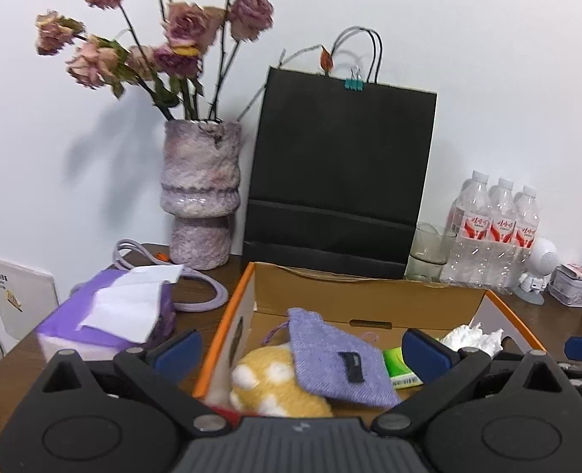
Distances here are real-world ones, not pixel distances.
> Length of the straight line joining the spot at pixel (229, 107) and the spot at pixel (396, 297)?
about 42.6 centimeters
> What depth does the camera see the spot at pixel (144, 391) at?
about 6.8 centimeters
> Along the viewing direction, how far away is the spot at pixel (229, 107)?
about 53.1 centimeters
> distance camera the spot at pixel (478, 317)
about 38.2 centimeters
